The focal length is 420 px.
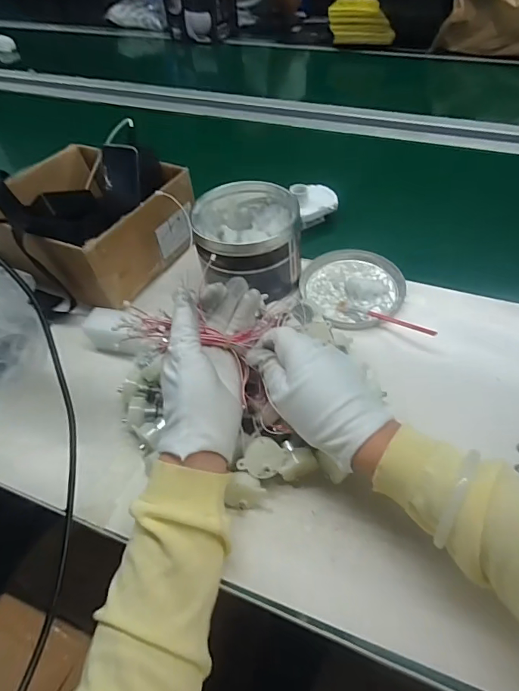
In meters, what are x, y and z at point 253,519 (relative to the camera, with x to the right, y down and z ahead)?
(-0.003, 0.146, 0.369)

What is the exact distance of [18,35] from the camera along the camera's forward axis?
4.376ft

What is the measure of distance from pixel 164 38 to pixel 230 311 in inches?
54.65

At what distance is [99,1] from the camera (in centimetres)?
152.5

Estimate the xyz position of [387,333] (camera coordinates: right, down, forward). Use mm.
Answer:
(150, -14, 483)

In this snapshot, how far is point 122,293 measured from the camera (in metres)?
0.522

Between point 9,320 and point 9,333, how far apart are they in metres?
0.019

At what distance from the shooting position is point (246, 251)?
1.569 feet

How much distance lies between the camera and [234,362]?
1.271 feet

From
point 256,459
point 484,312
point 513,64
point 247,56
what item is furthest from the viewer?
point 247,56

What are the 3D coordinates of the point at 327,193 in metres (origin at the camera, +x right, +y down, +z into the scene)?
(0.102, -0.224, 0.606)

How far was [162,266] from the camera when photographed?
0.572 meters

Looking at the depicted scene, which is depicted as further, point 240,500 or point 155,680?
point 240,500

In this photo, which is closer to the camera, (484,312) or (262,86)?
(484,312)

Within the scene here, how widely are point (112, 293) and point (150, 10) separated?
4.309ft

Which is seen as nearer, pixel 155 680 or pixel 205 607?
pixel 155 680

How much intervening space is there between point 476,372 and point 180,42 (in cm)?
134.8

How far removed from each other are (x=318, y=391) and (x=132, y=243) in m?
0.309

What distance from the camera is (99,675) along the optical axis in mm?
287

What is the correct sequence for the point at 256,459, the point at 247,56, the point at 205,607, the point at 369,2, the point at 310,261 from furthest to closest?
the point at 247,56 → the point at 369,2 → the point at 310,261 → the point at 256,459 → the point at 205,607

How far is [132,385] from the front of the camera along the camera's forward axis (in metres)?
0.438

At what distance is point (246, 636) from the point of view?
2.066ft

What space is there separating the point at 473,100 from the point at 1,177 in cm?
111.8
